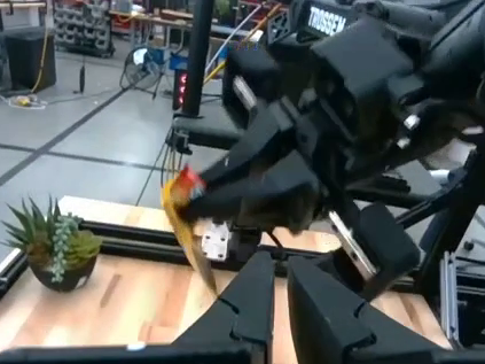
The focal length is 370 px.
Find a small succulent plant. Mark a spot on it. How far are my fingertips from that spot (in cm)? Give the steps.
Where the fingertips would meet: at (285, 270), depth ≈ 11.0 cm
Small succulent plant: at (60, 247), depth ≈ 55.0 cm
Ahead = object depth − fingertip depth = 55.0 − 11.0 = 44.0 cm
Right of the fingertips ≈ -29.4 cm
Down from the fingertips ≈ 4.3 cm
Total distance = √(ahead² + right² + down²) = √(44.0² + (-29.4)² + 4.3²) = 53.1 cm
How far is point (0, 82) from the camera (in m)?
3.816
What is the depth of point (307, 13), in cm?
39.8
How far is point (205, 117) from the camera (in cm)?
101.4
